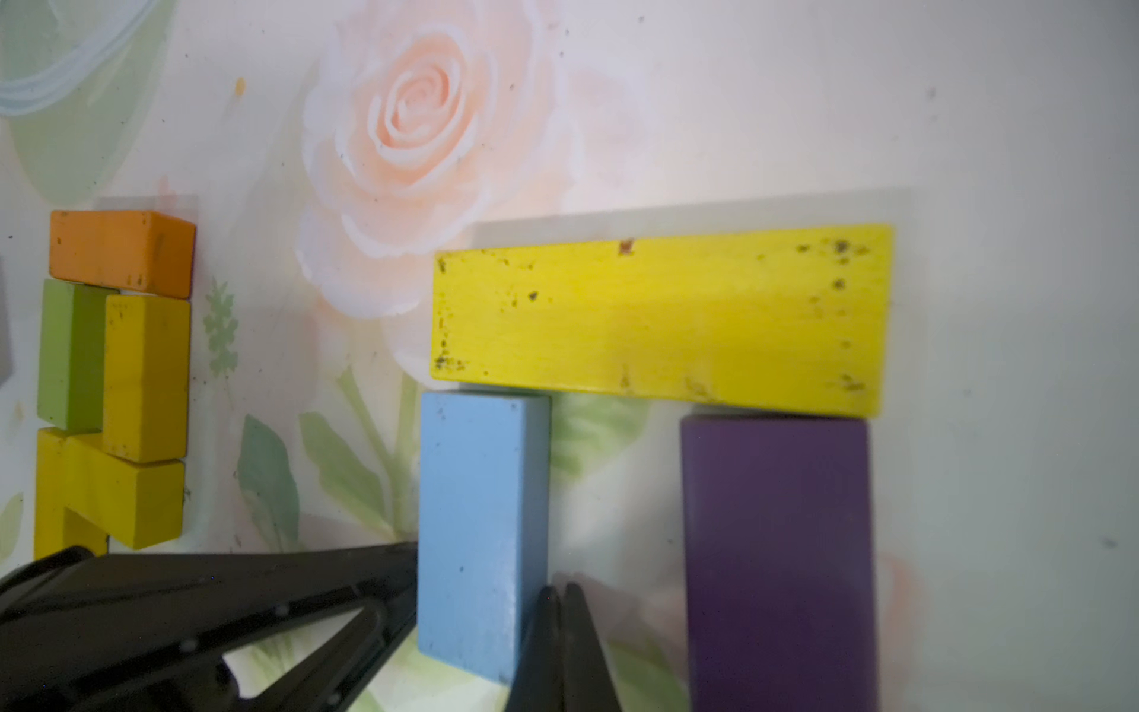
The distance between the lens and the purple block located at 777,476 is 3 in.
Going straight from the yellow bar located at 124,495 to the yellow block located at 749,317 covers 9 in.
End to end, the yellow block located at 749,317 spans about 3 in.
Of the pair the blue block located at 484,461 and the yellow block located at 749,317, the one farther out is the blue block.
Along the camera's viewing axis, the yellow bar located at 124,495 is 6 in out.
